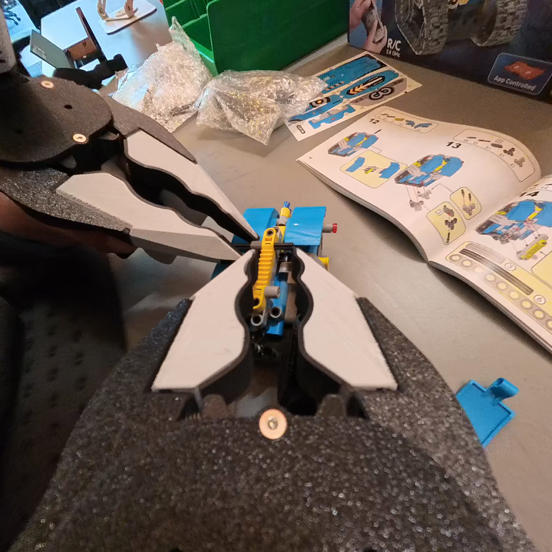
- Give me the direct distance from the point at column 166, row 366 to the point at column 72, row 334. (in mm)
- 200 mm
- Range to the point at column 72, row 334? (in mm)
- 203 mm
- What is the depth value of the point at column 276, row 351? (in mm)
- 136 mm
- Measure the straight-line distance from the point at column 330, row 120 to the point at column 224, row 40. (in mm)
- 183 mm
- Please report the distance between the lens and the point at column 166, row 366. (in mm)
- 68 mm
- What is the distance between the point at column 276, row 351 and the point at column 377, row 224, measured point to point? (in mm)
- 152 mm
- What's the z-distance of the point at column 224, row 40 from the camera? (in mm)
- 310 mm
